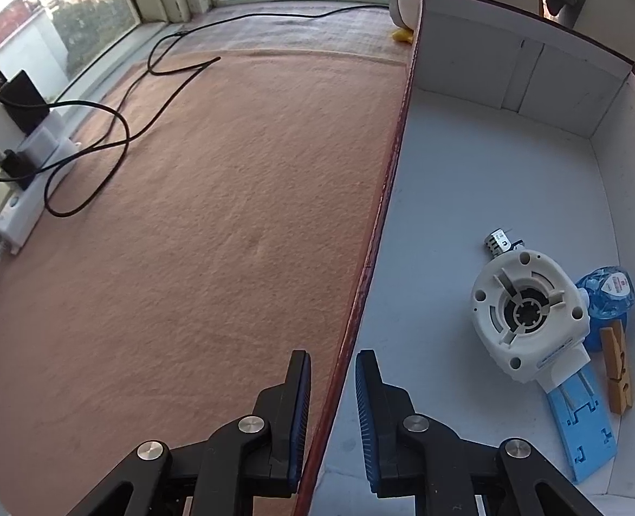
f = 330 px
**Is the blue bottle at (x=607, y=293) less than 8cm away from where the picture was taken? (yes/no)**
No

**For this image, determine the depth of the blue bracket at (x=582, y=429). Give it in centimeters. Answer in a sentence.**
Relative to the camera, the blue bracket at (x=582, y=429) sits at a depth of 12cm.

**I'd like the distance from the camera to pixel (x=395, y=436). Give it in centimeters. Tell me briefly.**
In camera coordinates, pixel (x=395, y=436) has a depth of 7cm.

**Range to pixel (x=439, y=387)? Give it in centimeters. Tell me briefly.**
The z-distance from the camera to pixel (x=439, y=387) is 16cm.

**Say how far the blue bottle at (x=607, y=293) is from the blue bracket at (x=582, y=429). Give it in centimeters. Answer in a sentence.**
Measured in 3D, the distance from the blue bottle at (x=607, y=293) to the blue bracket at (x=582, y=429) is 8cm.

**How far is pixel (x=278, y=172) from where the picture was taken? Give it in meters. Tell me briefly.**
The distance from the camera to pixel (x=278, y=172) is 0.23m.

